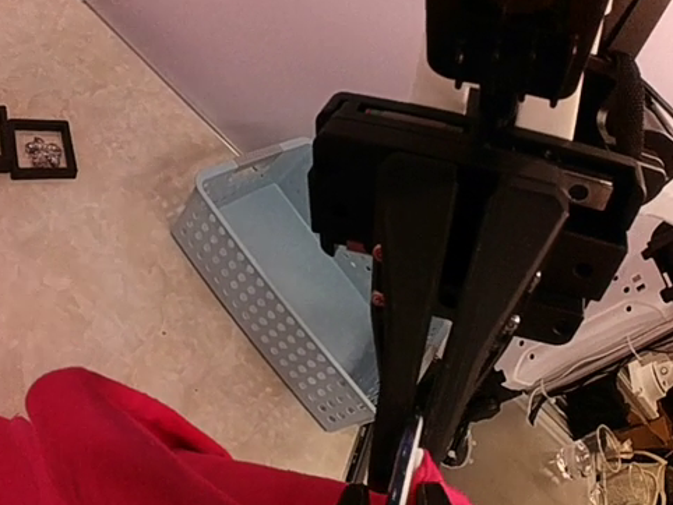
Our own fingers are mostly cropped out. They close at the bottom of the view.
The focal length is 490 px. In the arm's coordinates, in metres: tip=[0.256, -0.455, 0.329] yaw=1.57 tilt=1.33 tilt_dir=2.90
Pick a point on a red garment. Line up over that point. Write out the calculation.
Red garment: at (42, 477)
Going straight down, the gripper lands at: (382, 504)
Offset right in the picture ≈ -0.044 m
Offset up in the picture ≈ 0.040 m
Picture right, in the arm's axes = (cos(yaw), sin(yaw)) = (cos(1.57), sin(1.57)) = (0.001, 1.000)
Picture up, in the arm's axes = (-sin(yaw), cos(yaw)) = (-1.000, 0.001)
Move = offset right * picture right + offset up * picture up = -0.044 * (0.001, 1.000) + 0.040 * (-1.000, 0.001) = (-0.040, -0.044) m
Target = tip + move = (0.256, -0.455) + (-0.040, -0.044) = (0.216, -0.499) m
Length of the move = sqrt((-0.040)^2 + (-0.044)^2) = 0.059 m
Lined up before moving (within 0.02 m)? 0.059 >= 0.02, so no
